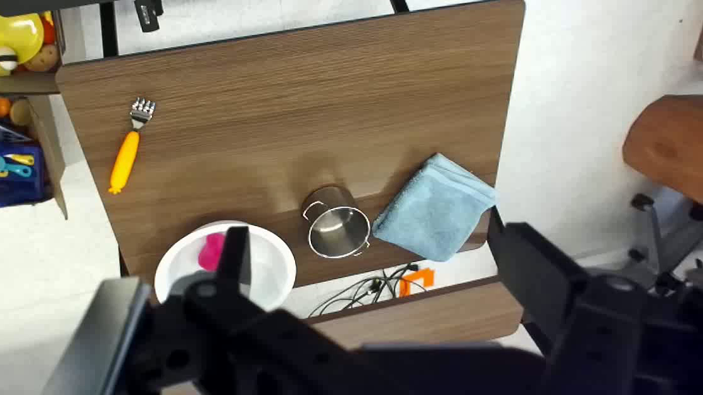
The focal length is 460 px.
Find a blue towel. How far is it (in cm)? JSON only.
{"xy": [436, 209], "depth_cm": 80.9}
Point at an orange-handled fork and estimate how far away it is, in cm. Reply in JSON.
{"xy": [126, 159], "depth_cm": 64.1}
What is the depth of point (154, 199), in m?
0.708
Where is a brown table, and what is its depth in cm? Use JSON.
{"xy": [272, 118], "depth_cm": 67.4}
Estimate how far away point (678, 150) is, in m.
1.609
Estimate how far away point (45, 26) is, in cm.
82.6
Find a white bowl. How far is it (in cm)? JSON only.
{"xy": [272, 269], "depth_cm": 77.0}
